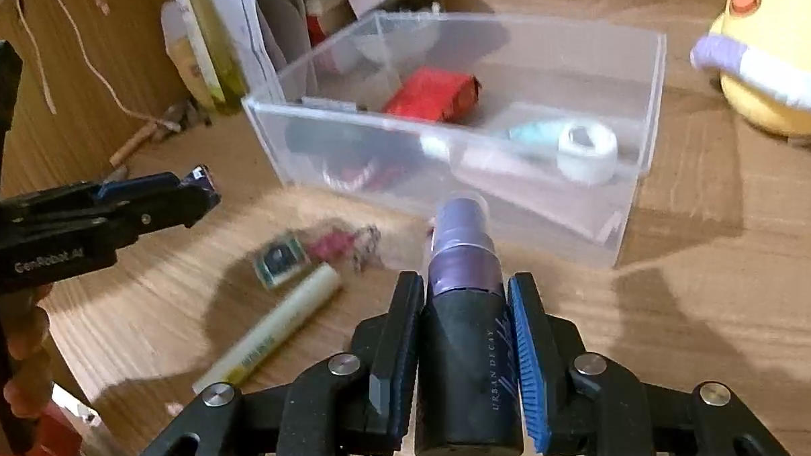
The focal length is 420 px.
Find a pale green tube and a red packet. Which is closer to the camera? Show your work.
Pale green tube: pixel (273, 328), depth ≈ 19.6 cm
Red packet: pixel (431, 94), depth ≈ 32.4 cm
Depths: 19.6 < 32.4
Answer: pale green tube
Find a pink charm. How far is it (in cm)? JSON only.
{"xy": [335, 244], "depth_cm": 24.8}
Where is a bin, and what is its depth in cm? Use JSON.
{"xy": [636, 168], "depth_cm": 15.7}
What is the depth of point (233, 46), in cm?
39.9
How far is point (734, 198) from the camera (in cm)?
22.9
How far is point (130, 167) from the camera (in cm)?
39.0
